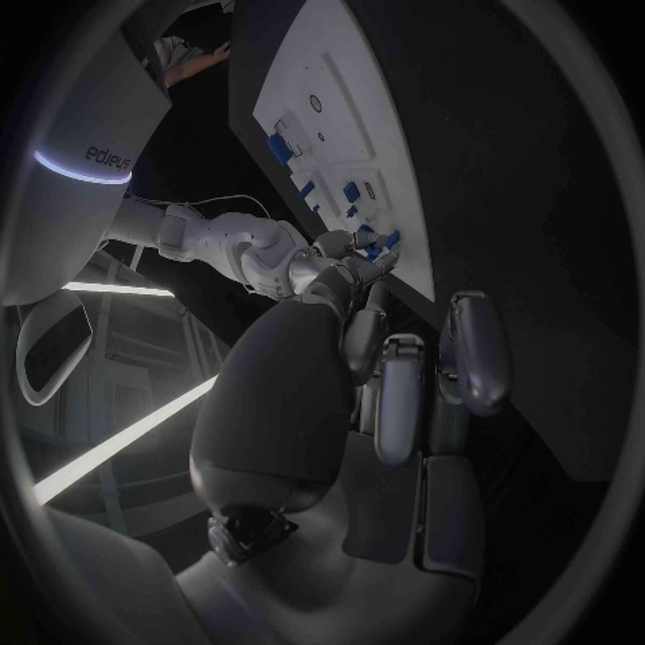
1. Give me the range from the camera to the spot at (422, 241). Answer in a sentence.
The spot at (422, 241) appears at a camera distance of 0.226 metres.
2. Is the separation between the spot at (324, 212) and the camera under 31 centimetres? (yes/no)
No.
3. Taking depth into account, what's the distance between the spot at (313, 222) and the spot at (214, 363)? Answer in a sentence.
From the spot at (313, 222) to the spot at (214, 363) it is 2.718 metres.
